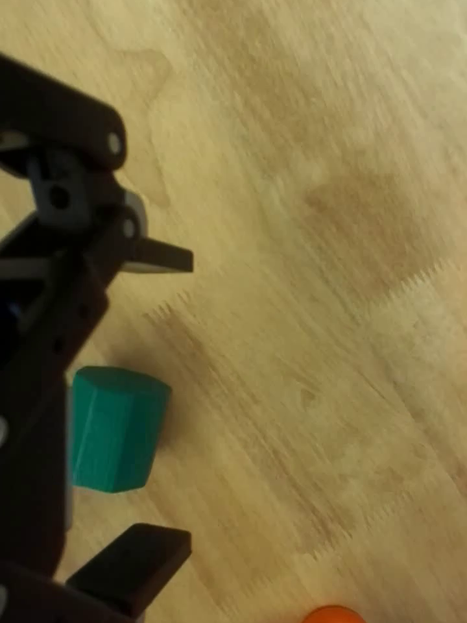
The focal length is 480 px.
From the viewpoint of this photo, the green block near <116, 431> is 17.7 cm away.
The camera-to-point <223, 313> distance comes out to 20.8 cm.
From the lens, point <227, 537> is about 21.6 cm away.
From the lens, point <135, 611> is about 12.3 cm away.
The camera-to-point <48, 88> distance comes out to 8.7 cm.
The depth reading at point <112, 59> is 19.9 cm.
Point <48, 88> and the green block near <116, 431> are 12.4 cm apart.
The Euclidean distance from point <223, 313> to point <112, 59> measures 11.6 cm.
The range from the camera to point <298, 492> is 21.5 cm.
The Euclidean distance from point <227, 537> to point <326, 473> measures 5.4 cm.
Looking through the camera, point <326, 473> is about 21.4 cm away.
